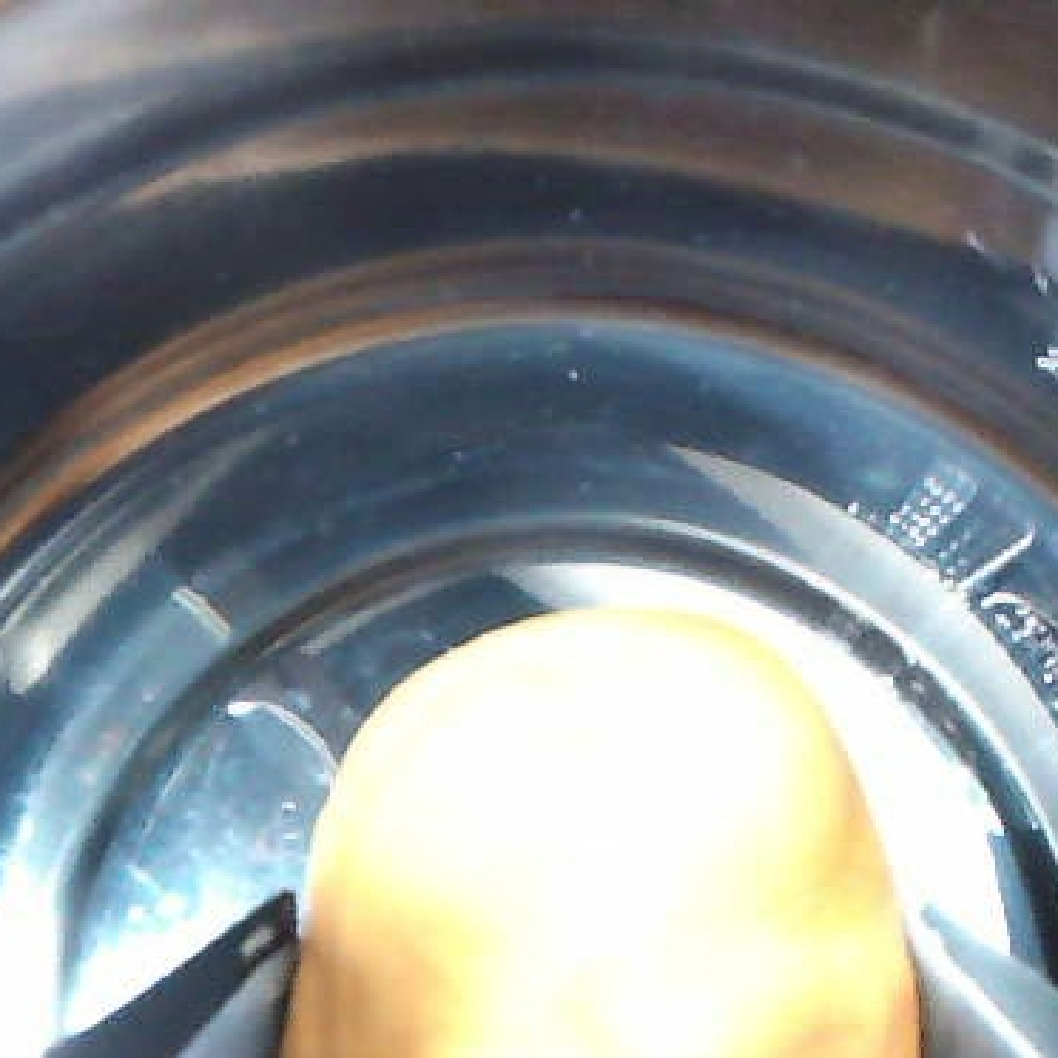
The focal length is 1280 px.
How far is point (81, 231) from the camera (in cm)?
12.0
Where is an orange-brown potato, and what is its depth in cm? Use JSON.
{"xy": [604, 1008], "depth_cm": 9.9}
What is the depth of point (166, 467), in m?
0.150
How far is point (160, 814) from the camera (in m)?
0.170
